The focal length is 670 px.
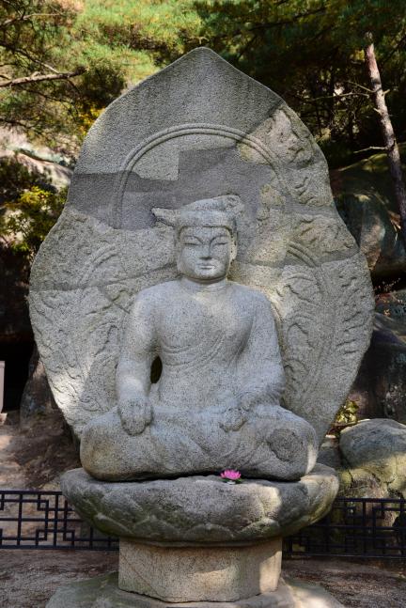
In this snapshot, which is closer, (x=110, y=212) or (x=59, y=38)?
(x=110, y=212)

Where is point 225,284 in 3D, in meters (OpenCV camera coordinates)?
(0.14, -0.12, 4.25)

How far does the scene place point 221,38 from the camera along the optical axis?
26.4 ft

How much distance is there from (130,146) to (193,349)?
5.07 feet

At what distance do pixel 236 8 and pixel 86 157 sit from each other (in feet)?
13.1

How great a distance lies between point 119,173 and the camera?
15.1 ft

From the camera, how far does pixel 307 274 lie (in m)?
4.63

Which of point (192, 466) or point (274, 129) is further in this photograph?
point (274, 129)

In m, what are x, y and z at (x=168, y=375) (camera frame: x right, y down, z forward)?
(-0.21, 0.43, 4.05)

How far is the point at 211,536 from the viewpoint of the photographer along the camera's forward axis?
132 inches

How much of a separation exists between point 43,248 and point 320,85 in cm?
726

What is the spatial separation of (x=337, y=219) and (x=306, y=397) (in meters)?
1.25

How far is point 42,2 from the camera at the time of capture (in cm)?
785

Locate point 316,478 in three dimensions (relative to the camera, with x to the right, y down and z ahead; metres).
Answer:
(0.62, 0.96, 3.68)

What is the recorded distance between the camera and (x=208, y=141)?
4.69 metres

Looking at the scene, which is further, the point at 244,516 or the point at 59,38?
the point at 59,38

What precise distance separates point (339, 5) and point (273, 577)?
5599mm

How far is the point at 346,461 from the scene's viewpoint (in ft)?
19.7

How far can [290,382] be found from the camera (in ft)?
14.7

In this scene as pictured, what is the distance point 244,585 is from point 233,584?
9cm

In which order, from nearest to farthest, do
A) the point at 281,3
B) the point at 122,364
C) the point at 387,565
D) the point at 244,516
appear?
the point at 244,516 → the point at 122,364 → the point at 387,565 → the point at 281,3

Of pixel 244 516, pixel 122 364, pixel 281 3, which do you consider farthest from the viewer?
pixel 281 3

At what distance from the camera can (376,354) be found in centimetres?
788
